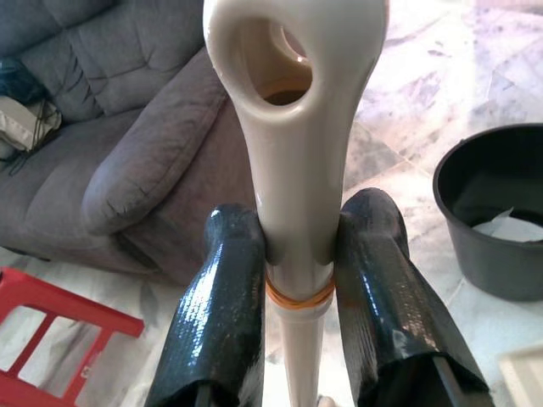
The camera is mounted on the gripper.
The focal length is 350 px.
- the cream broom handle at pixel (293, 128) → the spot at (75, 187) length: 1.04 metres
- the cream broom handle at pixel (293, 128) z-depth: 0.06 metres
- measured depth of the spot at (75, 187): 0.95 metres
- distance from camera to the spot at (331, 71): 0.06 metres
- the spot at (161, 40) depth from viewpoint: 0.98 metres
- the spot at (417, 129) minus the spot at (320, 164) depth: 1.09 metres
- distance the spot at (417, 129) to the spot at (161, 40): 0.85 metres
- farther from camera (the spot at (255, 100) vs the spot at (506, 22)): the spot at (506, 22)
